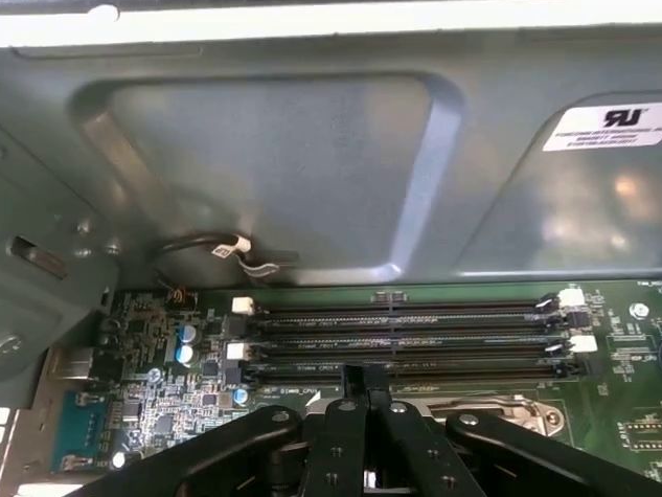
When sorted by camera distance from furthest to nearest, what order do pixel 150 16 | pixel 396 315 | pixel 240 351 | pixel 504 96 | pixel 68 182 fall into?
pixel 396 315, pixel 240 351, pixel 68 182, pixel 504 96, pixel 150 16

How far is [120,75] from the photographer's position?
0.086 m

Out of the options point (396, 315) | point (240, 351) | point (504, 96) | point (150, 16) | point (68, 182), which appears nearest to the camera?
point (150, 16)

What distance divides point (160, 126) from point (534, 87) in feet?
0.288

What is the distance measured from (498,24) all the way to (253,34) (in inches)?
1.52

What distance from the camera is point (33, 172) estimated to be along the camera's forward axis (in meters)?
0.111

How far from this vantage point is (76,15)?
66mm

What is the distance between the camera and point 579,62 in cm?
8.3

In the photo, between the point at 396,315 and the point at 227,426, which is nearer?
the point at 227,426

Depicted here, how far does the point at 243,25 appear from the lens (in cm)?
6.6

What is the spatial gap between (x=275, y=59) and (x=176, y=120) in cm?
3.3

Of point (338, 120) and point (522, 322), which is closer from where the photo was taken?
point (338, 120)

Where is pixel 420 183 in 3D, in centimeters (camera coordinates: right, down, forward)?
(2.8, -2.0, 12.8)

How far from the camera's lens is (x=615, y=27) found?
0.215ft

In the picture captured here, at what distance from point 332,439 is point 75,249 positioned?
0.108 metres

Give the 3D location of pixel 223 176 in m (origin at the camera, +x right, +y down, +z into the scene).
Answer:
(-0.032, -0.022, 0.124)

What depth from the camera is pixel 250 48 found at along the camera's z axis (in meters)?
0.080

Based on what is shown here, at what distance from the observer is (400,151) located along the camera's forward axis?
0.377 feet

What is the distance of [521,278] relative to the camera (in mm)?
197

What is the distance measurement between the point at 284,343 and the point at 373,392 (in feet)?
0.230

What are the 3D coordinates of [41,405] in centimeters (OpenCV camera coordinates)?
(-11.4, 6.2, 16.1)

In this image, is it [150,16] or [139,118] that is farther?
[139,118]

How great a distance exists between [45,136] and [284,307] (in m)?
0.123
